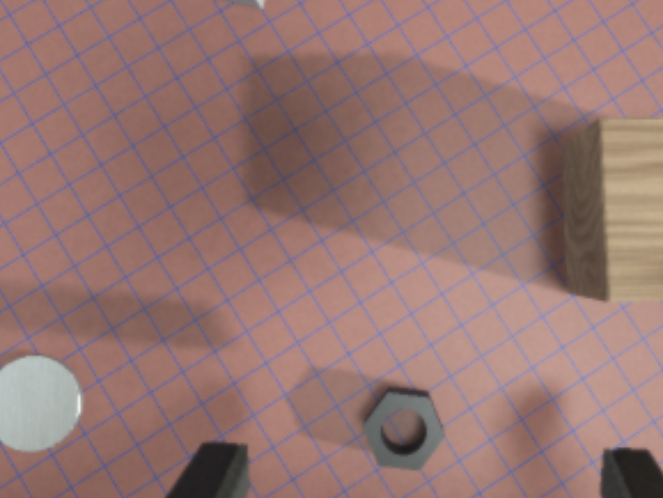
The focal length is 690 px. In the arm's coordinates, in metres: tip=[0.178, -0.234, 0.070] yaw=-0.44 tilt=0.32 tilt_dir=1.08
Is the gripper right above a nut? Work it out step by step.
Nut: pixel (395, 450)
Spot straight below the gripper: (422, 418)
Gap right in the image ≈ -0.006 m
Gap up in the image ≈ -0.005 m
Image right, in the arm's axes = (cos(yaw), sin(yaw)) = (cos(-0.44), sin(-0.44)) = (0.905, -0.426)
Image up, in the arm's axes = (-sin(yaw), cos(yaw)) = (0.426, 0.905)
Move = gap right × image right + gap up × image up = -0.006 × (0.905, -0.426) + (-0.005) × (0.426, 0.905) = (-0.008, -0.002) m
New position = tip + move = (0.178, -0.234) + (-0.008, -0.002) = (0.170, -0.236) m
Distance to move = √((-0.008)² + (-0.002)²) = 0.008 m
Lined up (within 0.02 m)? 0.008 < 0.02, so yes
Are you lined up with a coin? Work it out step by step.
Coin: pixel (33, 402)
Spot straight below the gripper: (422, 418)
Gap right in the image ≈ -0.090 m
Gap up in the image ≈ 0.003 m
Image right, in the arm's axes = (cos(yaw), sin(yaw)) = (cos(-0.44), sin(-0.44)) = (0.905, -0.426)
Image up, in the arm's axes = (-sin(yaw), cos(yaw)) = (0.426, 0.905)
Move = gap right × image right + gap up × image up = -0.090 × (0.905, -0.426) + 0.003 × (0.426, 0.905) = (-0.080, 0.041) m
New position = tip + move = (0.178, -0.234) + (-0.080, 0.041) = (0.098, -0.193) m
Distance to move = √((-0.080)² + 0.041²) = 0.090 m
Lined up (within 0.02 m)? 0.090 ≥ 0.02, so no
